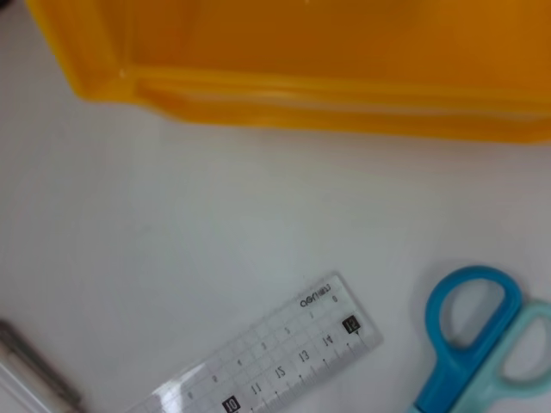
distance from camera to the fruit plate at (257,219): not found
foreground pick, the surface at (267,393) vs the surface at (287,120): the surface at (287,120)
pixel of the scissor handles: (468,345)
